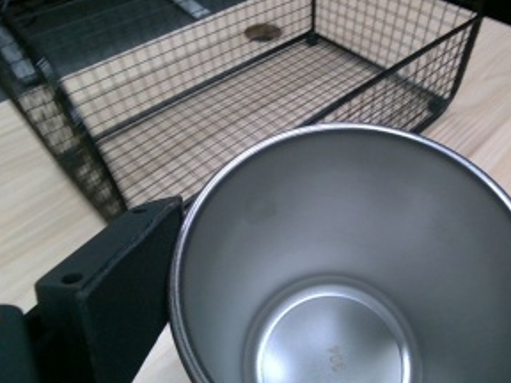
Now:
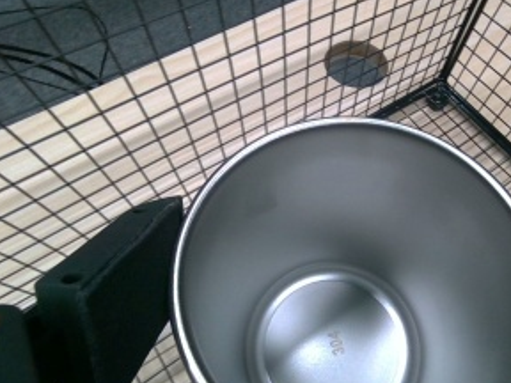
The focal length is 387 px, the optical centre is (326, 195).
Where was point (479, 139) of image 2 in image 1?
[336, 56]
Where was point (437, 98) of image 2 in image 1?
[311, 41]
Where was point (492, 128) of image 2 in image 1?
[341, 48]
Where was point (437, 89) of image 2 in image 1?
[310, 36]
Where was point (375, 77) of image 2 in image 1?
[273, 38]
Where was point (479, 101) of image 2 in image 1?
[336, 41]
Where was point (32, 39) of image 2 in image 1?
hidden
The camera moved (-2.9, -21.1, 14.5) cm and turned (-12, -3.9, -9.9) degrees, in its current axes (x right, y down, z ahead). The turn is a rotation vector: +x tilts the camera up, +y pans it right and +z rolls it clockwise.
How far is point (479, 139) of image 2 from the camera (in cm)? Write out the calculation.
Same point in image 1: (336, 56)
Lens distortion: small
Without the rotation = (336, 56) rotated by (12, 3.9, 9.9) degrees = (399, -39)
Parallax in y = -39 - 139 = -178 px
Pixels from centre = -39 - 195 = -234 px
Depth = (focal length * move down - pixels from centre * move ahead) / parallax = (387 * (-21.1) - (-234) * 14.5) / (-178) = (-8165.7 - (-3393)) / (-178) = -4772.7 / (-178) = 26.8 cm
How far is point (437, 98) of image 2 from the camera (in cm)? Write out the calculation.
Same point in image 1: (311, 41)
Lens distortion: small
Without the rotation = (311, 41) rotated by (12, 3.9, 9.9) degrees = (375, -61)
Parallax in y = -61 - 98 = -159 px
Pixels from centre = -61 - 195 = -256 px
Depth = (focal length * move down - pixels from centre * move ahead) / parallax = (387 * (-21.1) - (-256) * 14.5) / (-159) = (-8165.7 - (-3712)) / (-159) = -4453.7 / (-159) = 28.0 cm
